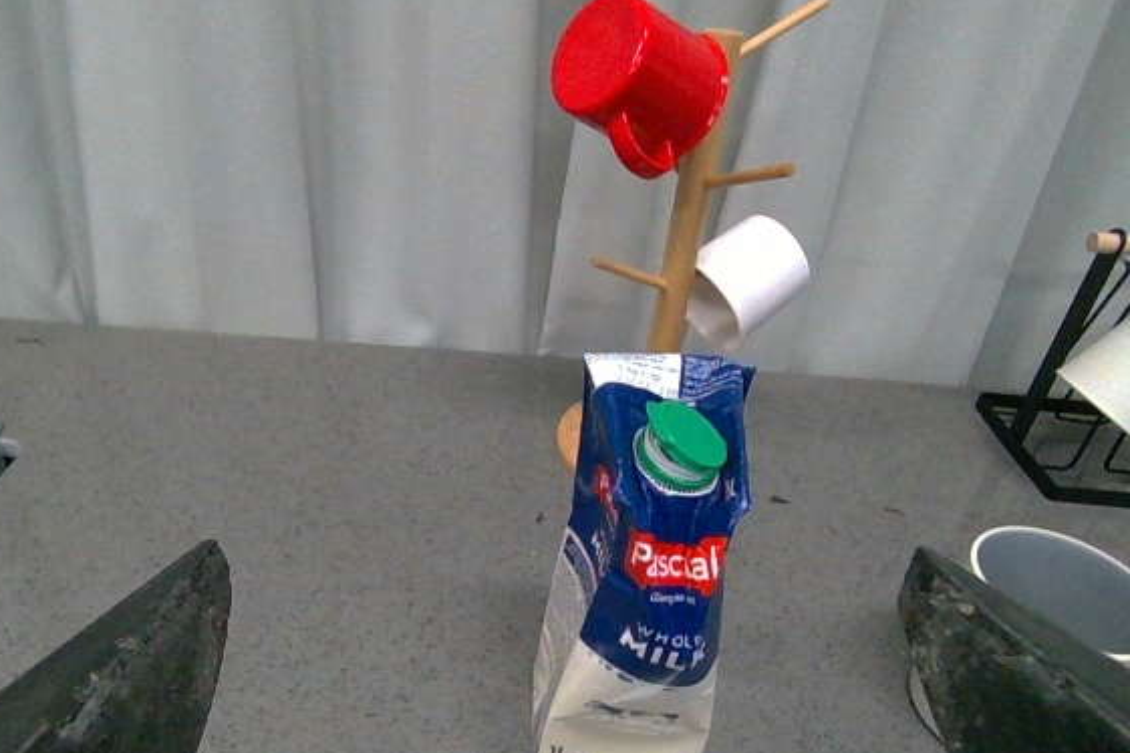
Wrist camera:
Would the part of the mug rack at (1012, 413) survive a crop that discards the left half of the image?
Yes
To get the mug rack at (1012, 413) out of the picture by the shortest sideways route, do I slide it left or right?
Right
